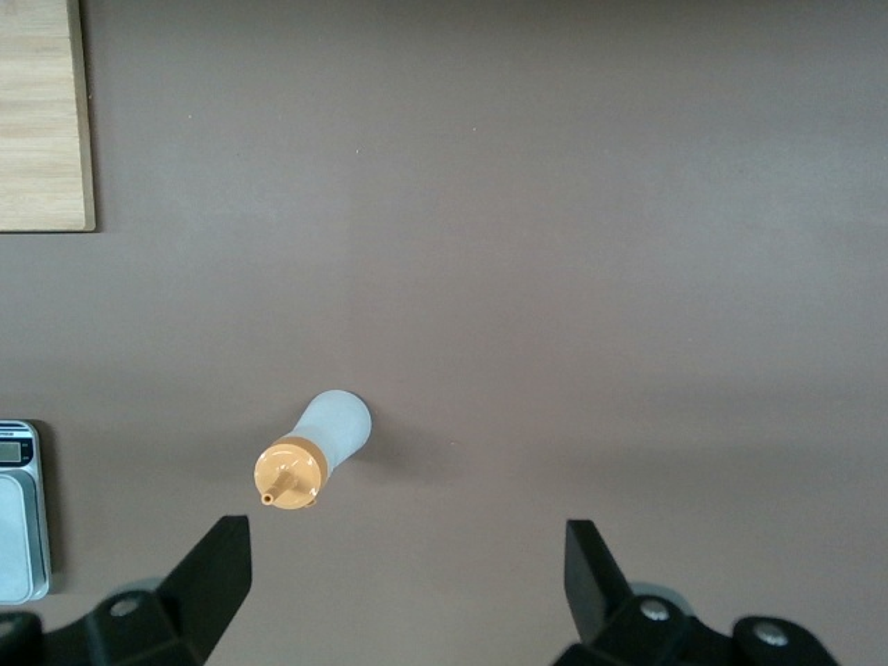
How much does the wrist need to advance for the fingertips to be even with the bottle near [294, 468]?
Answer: 23.9 cm
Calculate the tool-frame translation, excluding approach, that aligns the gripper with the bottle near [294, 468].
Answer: left by 10.3 cm / down by 6.9 cm
